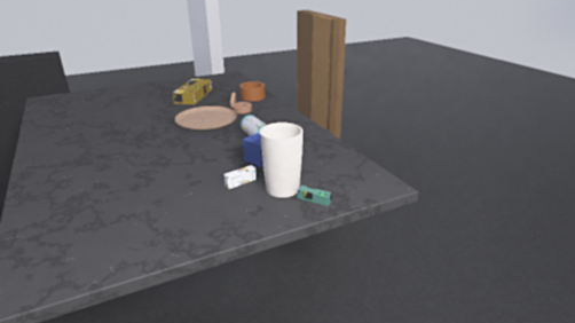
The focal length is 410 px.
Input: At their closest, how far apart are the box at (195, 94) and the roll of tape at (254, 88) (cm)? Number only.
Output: 14
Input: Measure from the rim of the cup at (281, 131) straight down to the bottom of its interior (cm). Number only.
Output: 15
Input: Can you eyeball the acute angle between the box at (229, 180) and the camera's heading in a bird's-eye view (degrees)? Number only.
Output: 54
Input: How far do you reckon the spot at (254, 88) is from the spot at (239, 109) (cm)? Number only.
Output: 15
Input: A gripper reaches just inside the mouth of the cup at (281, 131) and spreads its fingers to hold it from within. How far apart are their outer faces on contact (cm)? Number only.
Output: 9
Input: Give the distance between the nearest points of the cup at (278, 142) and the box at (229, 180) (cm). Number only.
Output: 4
